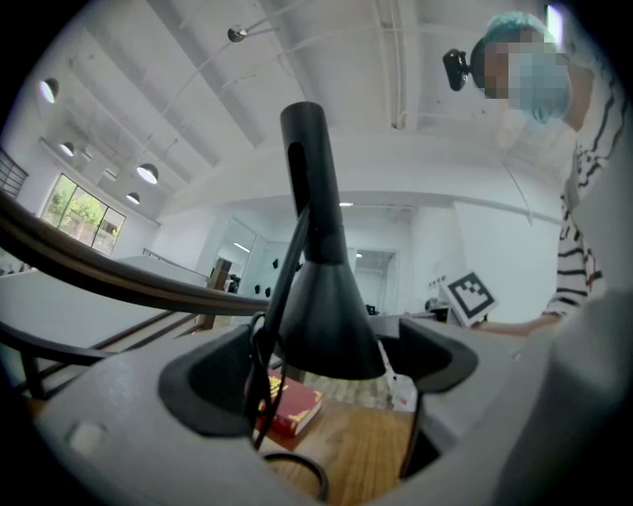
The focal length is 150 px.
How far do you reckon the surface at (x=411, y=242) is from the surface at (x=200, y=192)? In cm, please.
551.5
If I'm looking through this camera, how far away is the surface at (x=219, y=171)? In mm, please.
3238
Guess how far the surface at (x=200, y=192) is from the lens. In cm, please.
311.9
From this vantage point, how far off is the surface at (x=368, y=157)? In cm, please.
175.1
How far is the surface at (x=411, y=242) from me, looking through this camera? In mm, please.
3299
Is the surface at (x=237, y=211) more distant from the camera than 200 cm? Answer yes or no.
yes
